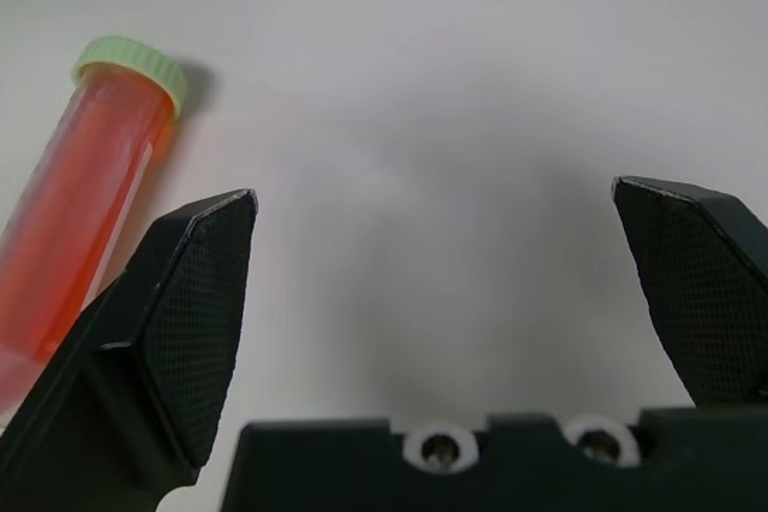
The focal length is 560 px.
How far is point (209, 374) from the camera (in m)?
0.08
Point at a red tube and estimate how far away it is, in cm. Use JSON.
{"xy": [67, 213], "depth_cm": 15.4}
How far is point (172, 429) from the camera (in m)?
0.07
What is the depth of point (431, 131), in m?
0.18
